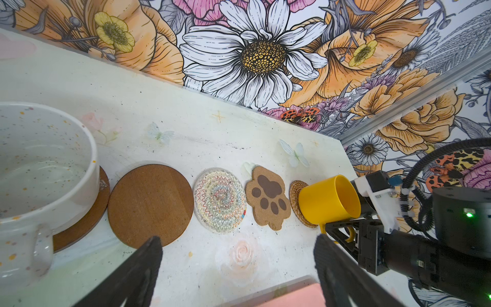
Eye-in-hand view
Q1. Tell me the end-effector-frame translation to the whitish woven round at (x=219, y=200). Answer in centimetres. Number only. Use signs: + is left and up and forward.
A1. 3.2, -12.3, 16.9

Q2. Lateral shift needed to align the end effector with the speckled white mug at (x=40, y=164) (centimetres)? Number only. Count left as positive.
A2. 21.9

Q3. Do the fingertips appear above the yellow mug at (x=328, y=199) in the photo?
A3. no

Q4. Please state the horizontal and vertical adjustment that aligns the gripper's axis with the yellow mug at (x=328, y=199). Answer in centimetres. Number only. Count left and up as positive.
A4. -17.9, -15.0

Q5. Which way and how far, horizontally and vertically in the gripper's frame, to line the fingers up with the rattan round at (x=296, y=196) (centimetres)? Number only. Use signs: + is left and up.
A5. -14.0, -19.5

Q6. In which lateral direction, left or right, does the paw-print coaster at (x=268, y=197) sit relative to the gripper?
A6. right

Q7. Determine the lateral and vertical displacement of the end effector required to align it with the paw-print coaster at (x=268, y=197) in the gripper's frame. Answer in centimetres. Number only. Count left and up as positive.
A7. -6.4, -16.3

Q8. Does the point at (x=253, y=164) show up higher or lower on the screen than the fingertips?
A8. higher

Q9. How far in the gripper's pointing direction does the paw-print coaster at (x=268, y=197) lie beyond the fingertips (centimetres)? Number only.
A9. 21.8

